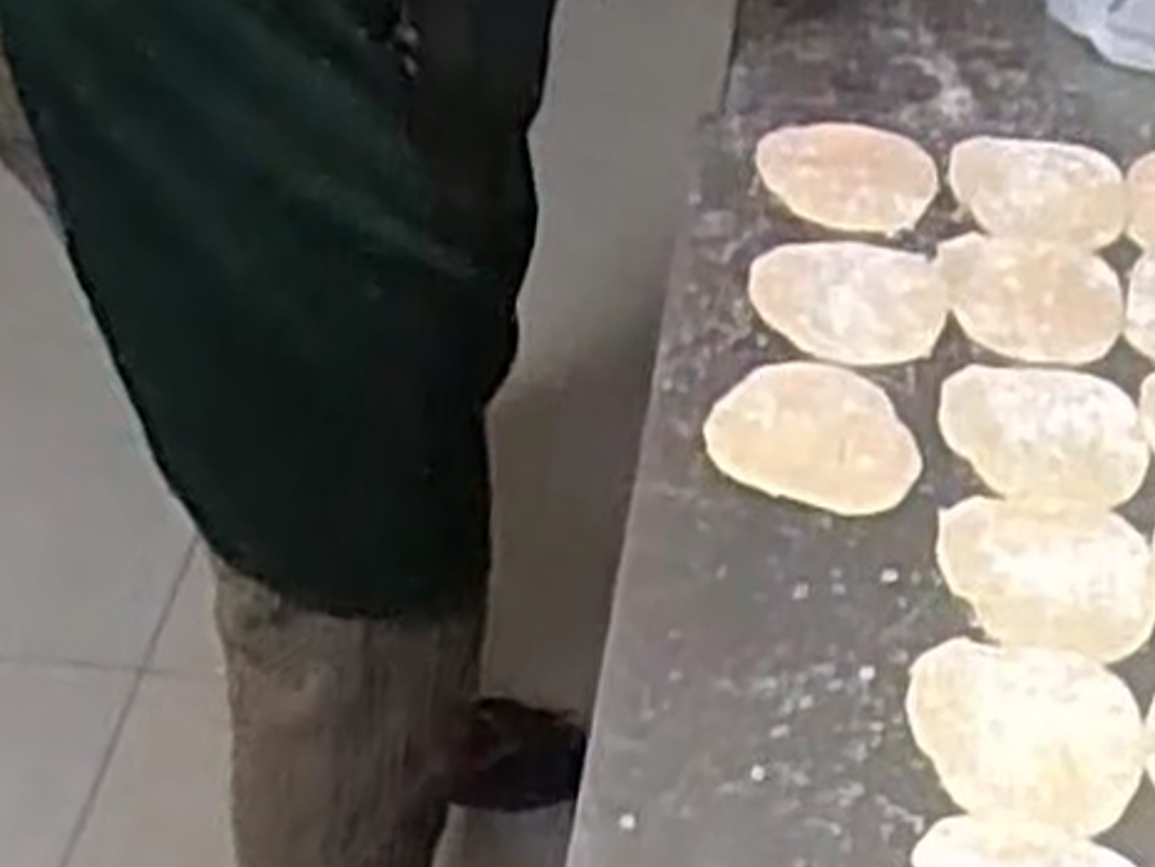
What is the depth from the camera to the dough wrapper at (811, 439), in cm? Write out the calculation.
Edge pixels: (712, 404), (921, 473)
Real size across the line of sight ≈ 8.3 cm
Size in pixels = √((921 − 712)² + (473 − 404)²) = 220 px
Focal length ≈ 1940 px
Depth = focal length × real size / size in pixels = 1940 × 8.3 / 220 = 73.2 cm
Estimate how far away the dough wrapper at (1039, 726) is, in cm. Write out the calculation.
Edge pixels: (911, 737), (1144, 737)
Real size across the line of sight ≈ 7.6 cm
Size in pixels = 1144 − 911 = 233 px
Depth = focal length × real size / size in pixels = 1940 × 7.6 / 233 = 63.3 cm
